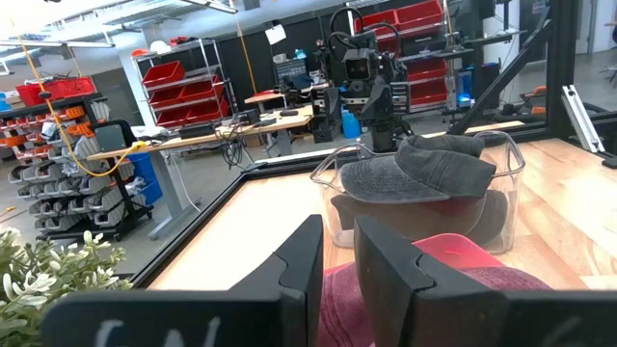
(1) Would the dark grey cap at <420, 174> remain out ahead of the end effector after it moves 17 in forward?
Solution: No.
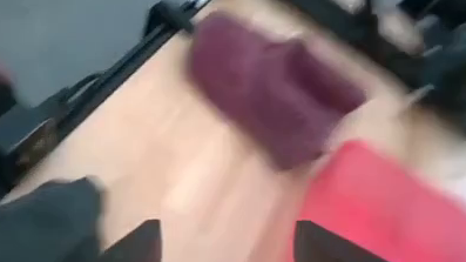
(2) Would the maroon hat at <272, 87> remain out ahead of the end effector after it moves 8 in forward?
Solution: Yes.
